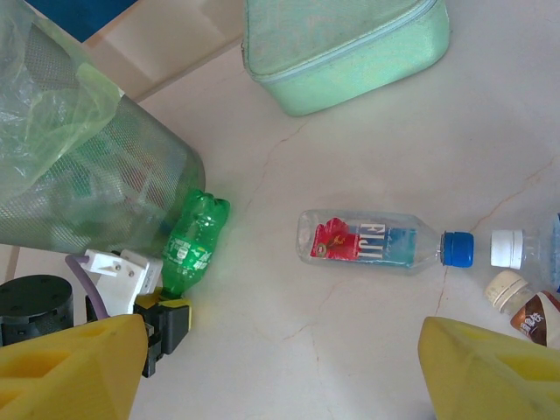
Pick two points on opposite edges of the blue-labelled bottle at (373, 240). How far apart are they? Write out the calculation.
Actual size ≈ 16.1 cm
Edge pixels: (297, 233), (472, 249)
Size in pixels = √((472 − 297)² + (249 − 233)²) = 176 px
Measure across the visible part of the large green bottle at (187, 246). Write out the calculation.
Actual size ≈ 5.5 cm
Edge pixels: (169, 239), (211, 256)
Size in pixels = √((211 − 169)² + (256 − 239)²) = 45 px
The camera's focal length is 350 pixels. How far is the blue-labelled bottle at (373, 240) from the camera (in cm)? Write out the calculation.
Distance = focal length × actual size / size in pixels = 350 × 16.1 / 176 = 32.0 cm
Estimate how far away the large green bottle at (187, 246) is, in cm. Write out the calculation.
Distance = focal length × actual size / size in pixels = 350 × 5.5 / 45 = 42.8 cm
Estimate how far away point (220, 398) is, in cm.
39.5
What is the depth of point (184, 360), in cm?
43.6
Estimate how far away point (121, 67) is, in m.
0.66
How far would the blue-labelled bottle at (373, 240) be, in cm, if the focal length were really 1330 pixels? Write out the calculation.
Distance = focal length × actual size / size in pixels = 1330 × 16.1 / 176 = 121.7 cm
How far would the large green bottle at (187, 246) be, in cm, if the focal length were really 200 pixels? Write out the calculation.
Distance = focal length × actual size / size in pixels = 200 × 5.5 / 45 = 24.4 cm
